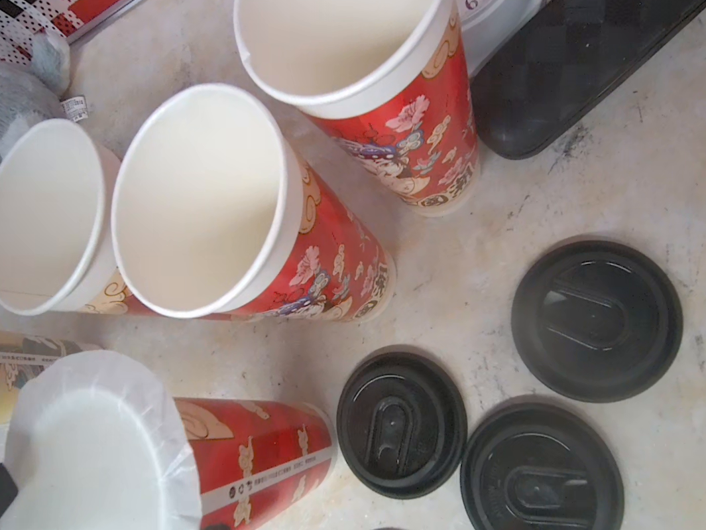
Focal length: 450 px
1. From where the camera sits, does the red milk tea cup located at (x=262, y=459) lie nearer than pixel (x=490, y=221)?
yes
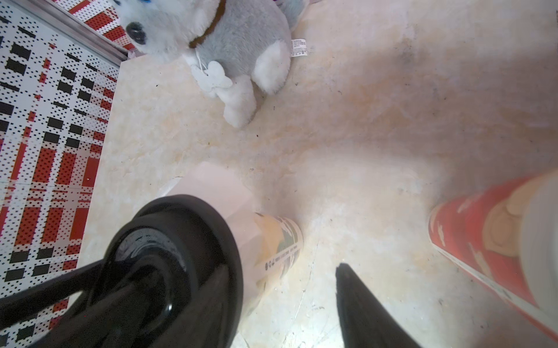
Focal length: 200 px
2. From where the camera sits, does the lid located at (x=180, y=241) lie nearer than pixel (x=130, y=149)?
yes
